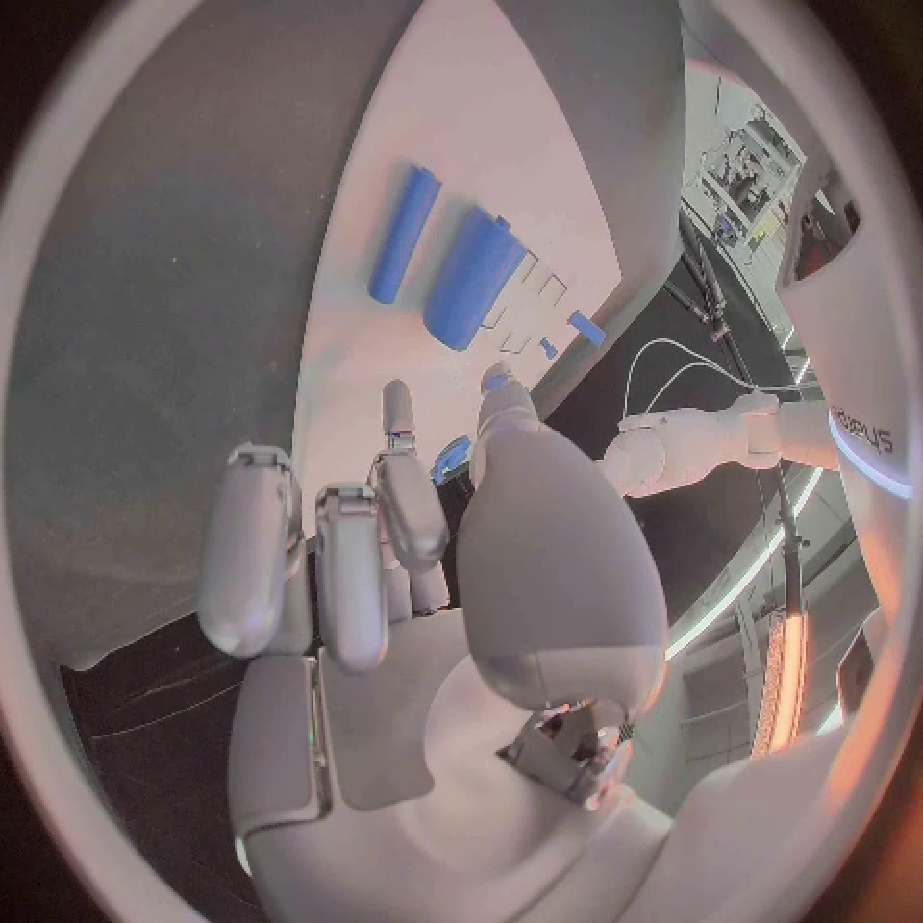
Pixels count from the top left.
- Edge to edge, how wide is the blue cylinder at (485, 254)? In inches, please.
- Close to 1.2 inches.
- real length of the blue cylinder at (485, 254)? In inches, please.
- Maybe 2.4 inches.
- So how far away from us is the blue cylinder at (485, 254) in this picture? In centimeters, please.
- 10.9 centimeters.
